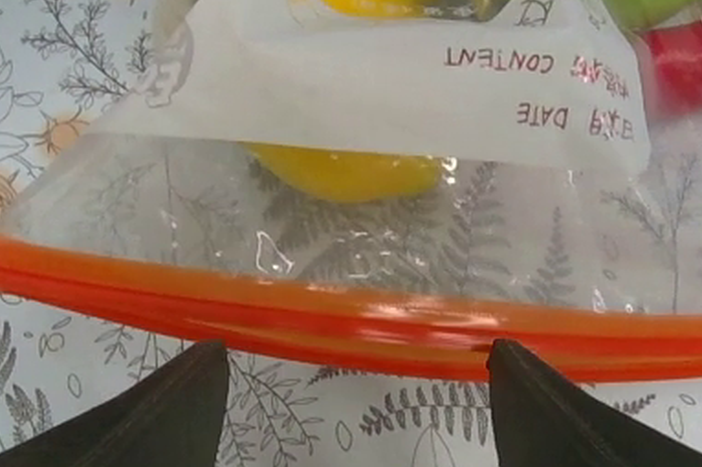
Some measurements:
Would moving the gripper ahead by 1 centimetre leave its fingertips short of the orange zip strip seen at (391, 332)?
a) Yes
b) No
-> a
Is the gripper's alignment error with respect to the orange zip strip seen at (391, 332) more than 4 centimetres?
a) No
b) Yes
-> a
